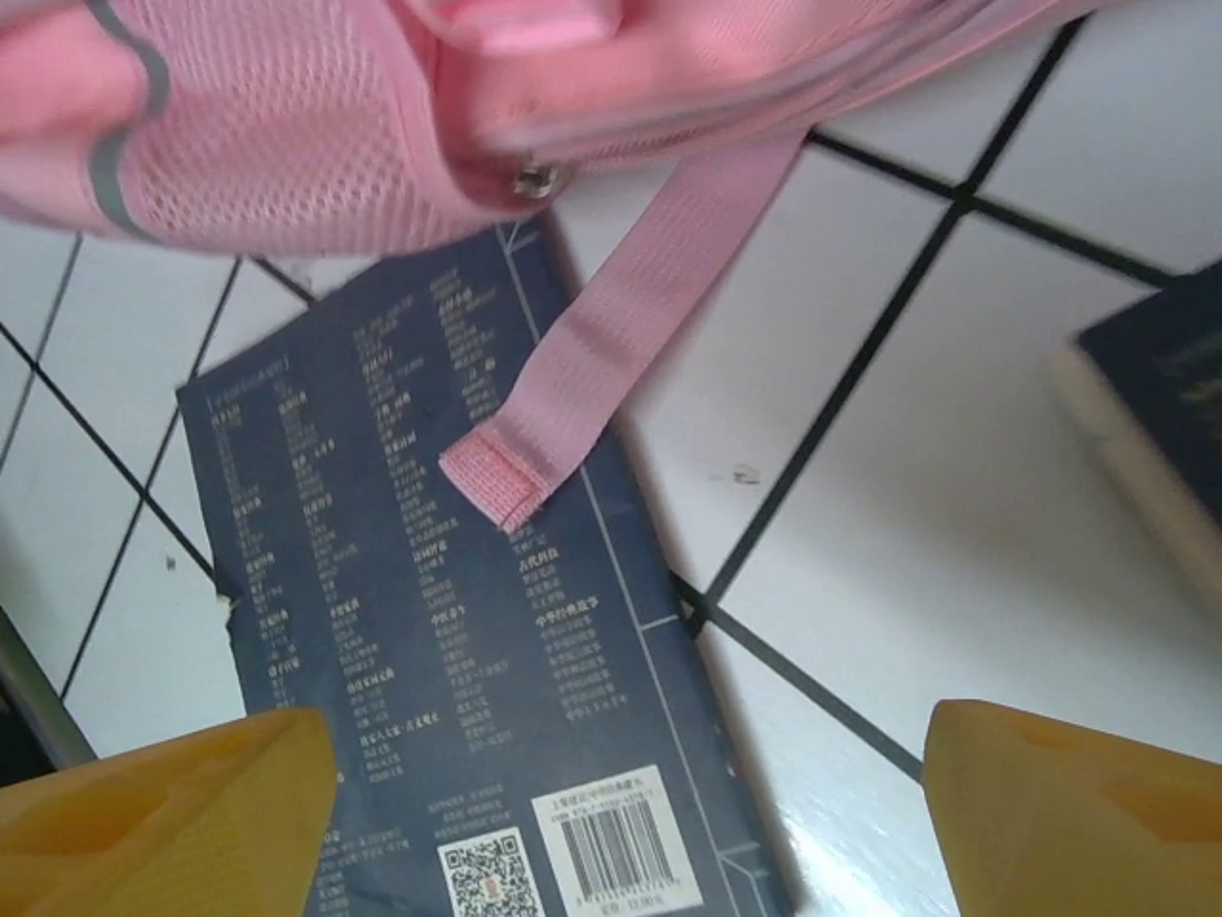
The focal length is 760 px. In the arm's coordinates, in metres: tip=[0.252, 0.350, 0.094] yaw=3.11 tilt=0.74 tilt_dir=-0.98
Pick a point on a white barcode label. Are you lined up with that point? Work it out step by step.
White barcode label: at (613, 839)
Going straight down, the gripper lands at: (797, 663)
Offset right in the image ≈ -0.041 m
Offset up in the image ≈ -0.040 m
Image right, in the arm's axes = (cos(yaw), sin(yaw)) = (cos(3.11), sin(3.11)) = (-1.000, 0.032)
Image up, in the arm's axes = (-sin(yaw), cos(yaw)) = (-0.032, -1.000)
Move = offset right × image right + offset up × image up = -0.041 × (-1.000, 0.032) + (-0.040) × (-0.032, -1.000) = (0.042, 0.039) m
Target = tip + move = (0.252, 0.350) + (0.042, 0.039) = (0.294, 0.389) m
Length of the move = √(0.042² + 0.039²) = 0.057 m
Lined up (within 0.02 m)? 0.057 ≥ 0.02, so no
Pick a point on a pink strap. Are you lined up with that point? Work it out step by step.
Pink strap: at (510, 463)
Going straight down, the gripper lands at: (797, 663)
Offset right in the image ≈ -0.062 m
Offset up in the image ≈ 0.046 m
Image right, in the arm's axes = (cos(yaw), sin(yaw)) = (cos(3.11), sin(3.11)) = (-1.000, 0.032)
Image up, in the arm's axes = (-sin(yaw), cos(yaw)) = (-0.032, -1.000)
Move = offset right × image right + offset up × image up = -0.062 × (-1.000, 0.032) + 0.046 × (-0.032, -1.000) = (0.061, -0.048) m
Target = tip + move = (0.252, 0.350) + (0.061, -0.048) = (0.313, 0.302) m
Length of the move = √(0.061² + (-0.048)²) = 0.078 m
Lined up (within 0.02 m)? 0.078 ≥ 0.02, so no
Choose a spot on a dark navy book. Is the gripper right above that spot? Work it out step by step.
Dark navy book: at (510, 688)
Going straight down, the gripper lands at: (797, 663)
Offset right in the image ≈ -0.066 m
Offset up in the image ≈ -0.008 m
Image right, in the arm's axes = (cos(yaw), sin(yaw)) = (cos(3.11), sin(3.11)) = (-1.000, 0.032)
Image up, in the arm's axes = (-sin(yaw), cos(yaw)) = (-0.032, -1.000)
Move = offset right × image right + offset up × image up = -0.066 × (-1.000, 0.032) + (-0.008) × (-0.032, -1.000) = (0.066, 0.006) m
Target = tip + move = (0.252, 0.350) + (0.066, 0.006) = (0.318, 0.356) m
Length of the move = √(0.066² + 0.006²) = 0.066 m
Lined up (within 0.02 m)? 0.066 ≥ 0.02, so no
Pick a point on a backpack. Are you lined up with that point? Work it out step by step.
Backpack: at (214, 125)
Going straight down, the gripper lands at: (797, 663)
Offset right in the image ≈ -0.097 m
Offset up in the image ≈ 0.114 m
Image right, in the arm's axes = (cos(yaw), sin(yaw)) = (cos(3.11), sin(3.11)) = (-1.000, 0.032)
Image up, in the arm's axes = (-sin(yaw), cos(yaw)) = (-0.032, -1.000)
Move = offset right × image right + offset up × image up = -0.097 × (-1.000, 0.032) + 0.114 × (-0.032, -1.000) = (0.093, -0.117) m
Target = tip + move = (0.252, 0.350) + (0.093, -0.117) = (0.345, 0.233) m
Length of the move = √(0.093² + (-0.117)²) = 0.149 m
Lined up (within 0.02 m)? 0.149 ≥ 0.02, so no
